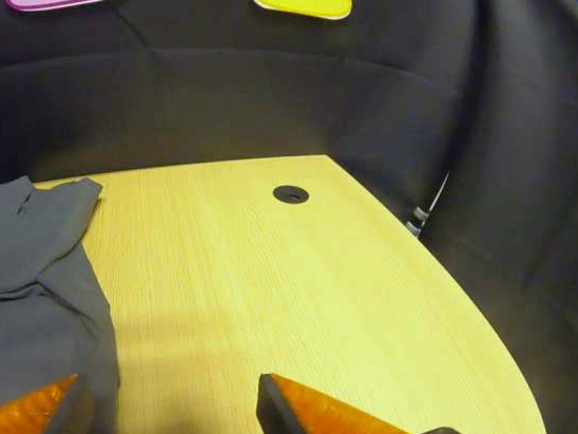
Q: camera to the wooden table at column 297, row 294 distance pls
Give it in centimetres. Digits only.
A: 33.9
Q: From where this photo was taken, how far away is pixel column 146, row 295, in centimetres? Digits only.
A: 30.6
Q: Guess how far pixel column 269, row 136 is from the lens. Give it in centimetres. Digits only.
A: 58.7
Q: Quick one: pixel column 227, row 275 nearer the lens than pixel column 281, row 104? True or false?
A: true
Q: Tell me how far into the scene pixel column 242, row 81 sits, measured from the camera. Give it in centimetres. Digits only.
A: 47.5
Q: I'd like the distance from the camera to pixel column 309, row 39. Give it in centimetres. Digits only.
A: 45.6
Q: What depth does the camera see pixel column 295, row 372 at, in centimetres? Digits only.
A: 25.9
